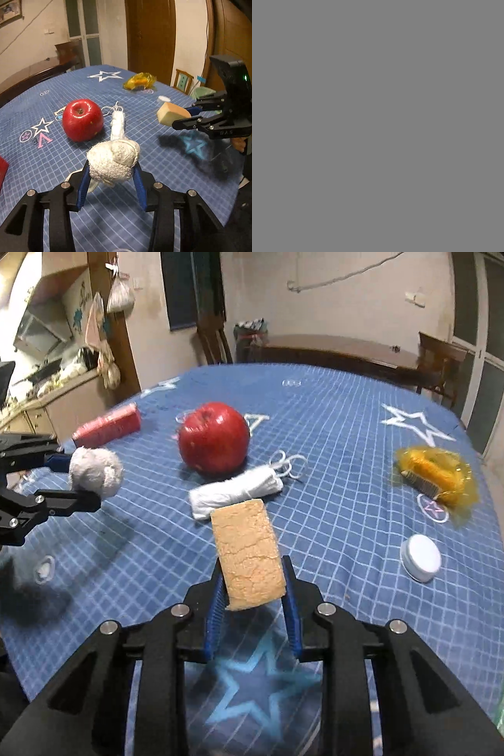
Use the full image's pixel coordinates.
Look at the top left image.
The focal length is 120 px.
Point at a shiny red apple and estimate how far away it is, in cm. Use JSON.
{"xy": [82, 119], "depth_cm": 18.5}
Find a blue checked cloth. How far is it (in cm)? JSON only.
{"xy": [38, 108], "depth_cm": 32.2}
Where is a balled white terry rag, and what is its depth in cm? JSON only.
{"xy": [113, 161], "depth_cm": 8.7}
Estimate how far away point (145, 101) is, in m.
0.308
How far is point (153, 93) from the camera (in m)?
0.344
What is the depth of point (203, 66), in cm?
86.4
